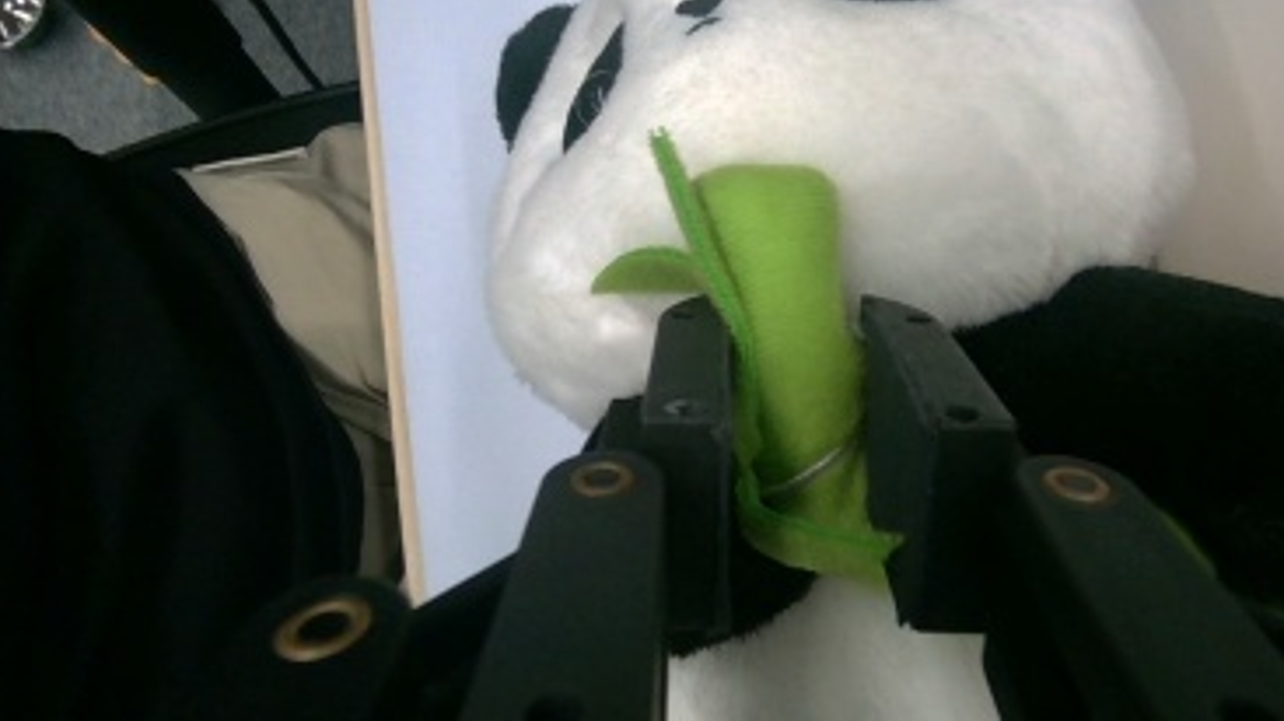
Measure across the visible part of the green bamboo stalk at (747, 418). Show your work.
Real size ≈ 4.7 cm
Endpoints: (703, 172), (772, 558)
Apparent size = √((772 - 703)² + (558 - 172)²) = 392 px
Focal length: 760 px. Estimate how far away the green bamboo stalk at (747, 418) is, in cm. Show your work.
Depth = focal length × real size / apparent size = 760 × 4.7 / 392 = 9.1 cm
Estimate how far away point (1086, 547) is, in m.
0.061
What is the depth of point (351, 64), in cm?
102.0
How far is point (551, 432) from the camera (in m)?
0.211
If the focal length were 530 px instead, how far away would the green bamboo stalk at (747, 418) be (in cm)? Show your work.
Depth = focal length × real size / apparent size = 530 × 4.7 / 392 = 6.4 cm
